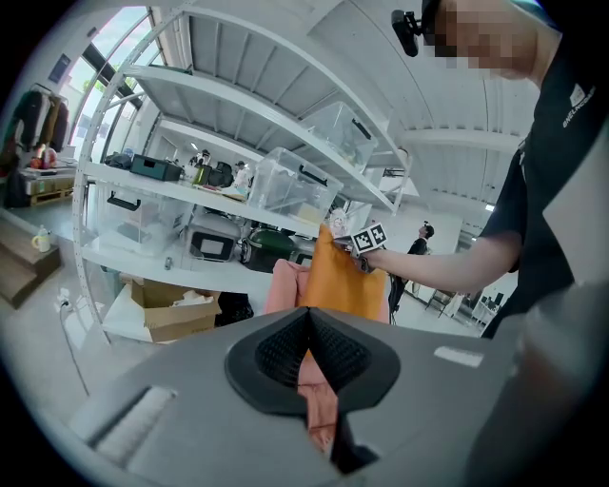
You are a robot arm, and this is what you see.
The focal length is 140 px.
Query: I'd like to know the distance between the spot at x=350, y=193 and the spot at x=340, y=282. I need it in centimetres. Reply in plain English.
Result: ~107.4 cm
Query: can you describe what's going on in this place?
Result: it's a bright indoor workspace with white metal shelves holding clear plastic bins and other gear. a person in a dark t-shirt is reaching toward some orange cloth, with a gripper in the foreground. there's another person in the background and clothes hanging on a rack off to the left.
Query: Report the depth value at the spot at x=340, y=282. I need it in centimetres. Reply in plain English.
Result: It's about 53.1 cm away.
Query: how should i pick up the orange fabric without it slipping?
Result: pinch a good fold of it firmly between the jaws and lift slowly so it doesn't slide out or snag.
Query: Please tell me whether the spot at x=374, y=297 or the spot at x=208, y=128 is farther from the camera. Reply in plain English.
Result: The spot at x=208, y=128 is further away.
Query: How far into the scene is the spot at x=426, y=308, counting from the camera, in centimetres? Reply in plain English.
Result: About 304.3 cm.
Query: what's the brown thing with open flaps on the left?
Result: it's an open cardboard box.
